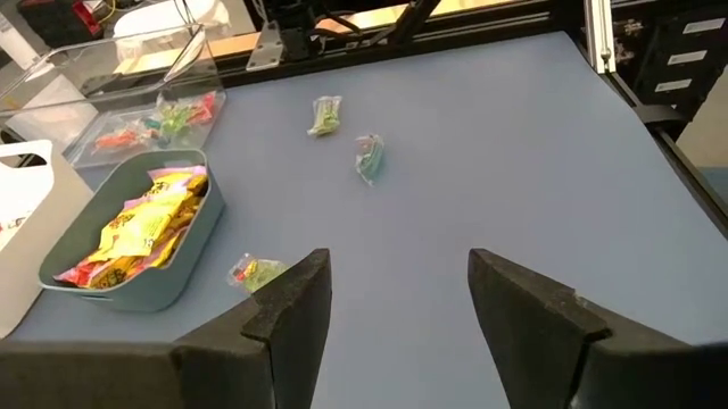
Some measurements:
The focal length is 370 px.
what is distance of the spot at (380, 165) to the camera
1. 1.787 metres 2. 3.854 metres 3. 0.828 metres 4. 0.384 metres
4. 0.384 metres
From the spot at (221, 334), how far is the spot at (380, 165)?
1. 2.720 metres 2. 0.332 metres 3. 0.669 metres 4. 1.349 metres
2. 0.332 metres
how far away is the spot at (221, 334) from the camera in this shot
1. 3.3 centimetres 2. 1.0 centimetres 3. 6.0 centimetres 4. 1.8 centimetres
3. 6.0 centimetres
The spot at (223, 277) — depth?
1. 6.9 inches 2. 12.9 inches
2. 12.9 inches
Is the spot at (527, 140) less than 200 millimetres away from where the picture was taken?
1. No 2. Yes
1. No
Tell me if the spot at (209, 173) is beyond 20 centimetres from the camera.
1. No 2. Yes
2. Yes
